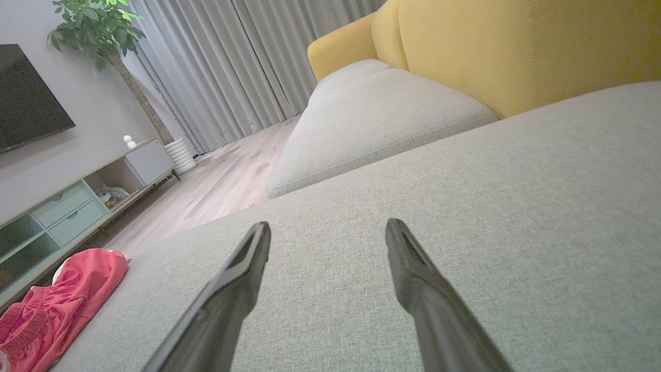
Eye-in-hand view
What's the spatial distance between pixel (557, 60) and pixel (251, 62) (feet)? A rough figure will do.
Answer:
12 feet
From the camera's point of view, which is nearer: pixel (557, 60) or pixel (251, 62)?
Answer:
pixel (557, 60)
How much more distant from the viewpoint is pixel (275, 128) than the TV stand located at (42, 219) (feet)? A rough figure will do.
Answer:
6 feet
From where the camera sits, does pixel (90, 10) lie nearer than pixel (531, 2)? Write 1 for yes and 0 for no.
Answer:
0
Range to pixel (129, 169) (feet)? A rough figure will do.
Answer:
8 feet
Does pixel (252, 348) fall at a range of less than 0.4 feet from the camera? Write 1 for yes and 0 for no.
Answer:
0
